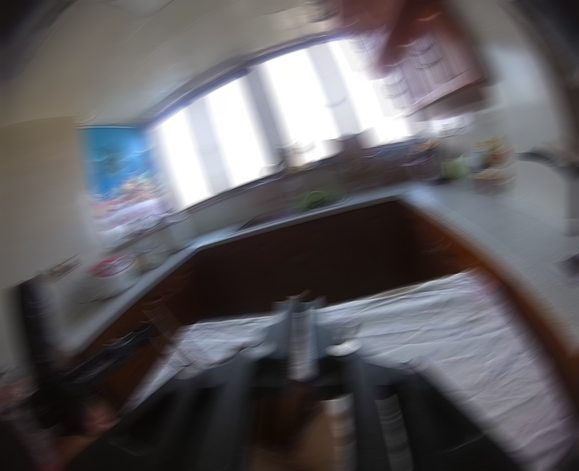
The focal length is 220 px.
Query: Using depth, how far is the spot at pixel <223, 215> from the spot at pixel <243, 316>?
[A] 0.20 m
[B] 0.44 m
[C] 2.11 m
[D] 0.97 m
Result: D
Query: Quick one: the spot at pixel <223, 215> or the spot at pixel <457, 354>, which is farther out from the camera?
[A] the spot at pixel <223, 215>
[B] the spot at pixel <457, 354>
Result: A
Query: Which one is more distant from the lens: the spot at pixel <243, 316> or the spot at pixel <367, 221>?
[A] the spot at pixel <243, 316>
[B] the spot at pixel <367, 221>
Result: A
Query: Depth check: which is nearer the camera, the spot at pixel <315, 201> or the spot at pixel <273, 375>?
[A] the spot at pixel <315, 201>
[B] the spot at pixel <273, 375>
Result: B
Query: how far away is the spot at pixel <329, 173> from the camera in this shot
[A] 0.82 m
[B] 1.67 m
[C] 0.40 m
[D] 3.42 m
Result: B
